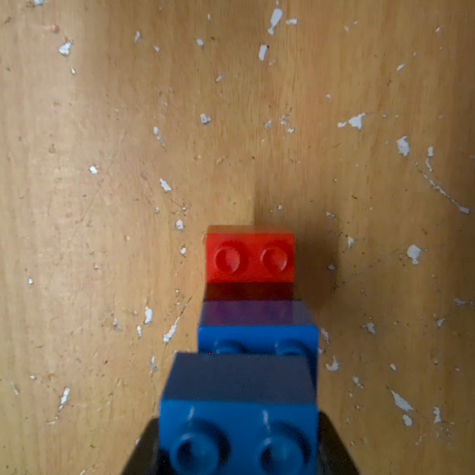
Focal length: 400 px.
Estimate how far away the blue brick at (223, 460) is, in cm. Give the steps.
Actual size ≈ 2.6 cm
Edges: (168, 460), (315, 462)
Apparent size = √((315 − 168)² + (462 − 460)²) = 147 px
Depth = focal length × actual size / apparent size = 400 × 2.6 / 147 = 7.1 cm
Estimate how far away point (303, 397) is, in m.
0.075
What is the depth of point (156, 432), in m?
0.086
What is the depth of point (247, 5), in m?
0.185
